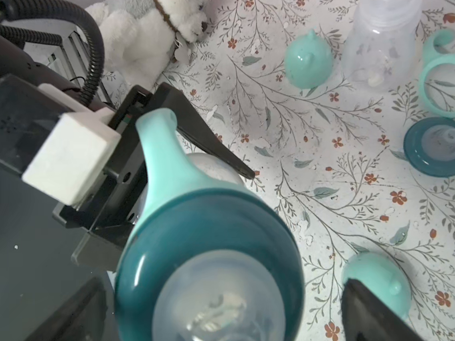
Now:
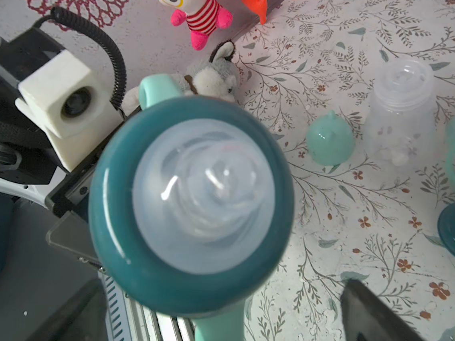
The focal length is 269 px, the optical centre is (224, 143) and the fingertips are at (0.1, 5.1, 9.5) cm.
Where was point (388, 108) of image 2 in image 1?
[373, 28]
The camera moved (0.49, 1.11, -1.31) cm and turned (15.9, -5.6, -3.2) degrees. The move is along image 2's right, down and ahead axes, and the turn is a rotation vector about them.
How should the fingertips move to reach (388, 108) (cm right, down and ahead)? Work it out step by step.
Match in image 1: (373, 28)
Lens distortion: small
Without the rotation = (373, 28) rotated by (-15.9, 5.6, 3.2) degrees = (401, 113)
Shift in x = 401 - 388 = 13 px
Pixels from centre = 401 - 224 = 177 px
Depth = (focal length × move right - pixels from centre × move ahead) / shift = (269 × 0.49 - 177 × (-1.31)) / 13 = (131.81 - (-231.87)) / 13 = 363.68 / 13 = 28.0 cm
Right of the camera ≈ 17.1 cm
Down from the camera ≈ -3.4 cm
Offset = (right, down, depth) - fingertips = (17.1, -3.4, 28.0) - (0.1, 5.1, 9.5) = (17.0, -8.5, 18.5) cm
Between the fingers? no
